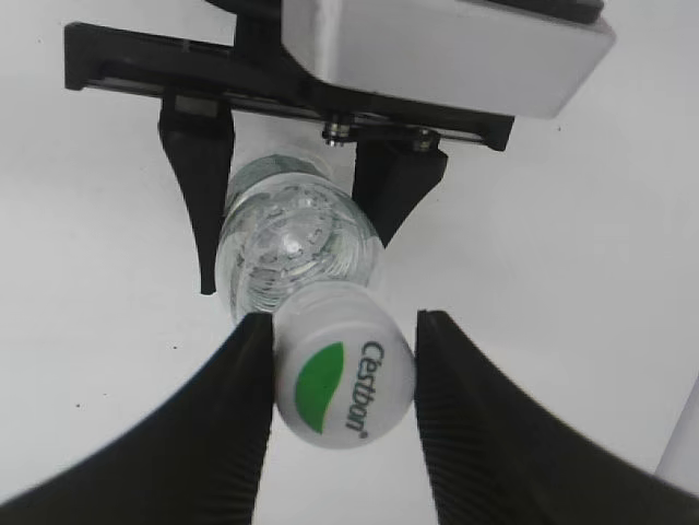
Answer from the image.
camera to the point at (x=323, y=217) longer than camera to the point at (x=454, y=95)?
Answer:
Yes.
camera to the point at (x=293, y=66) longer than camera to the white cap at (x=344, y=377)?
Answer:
Yes.
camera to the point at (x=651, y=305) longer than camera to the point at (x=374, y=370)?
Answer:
Yes.
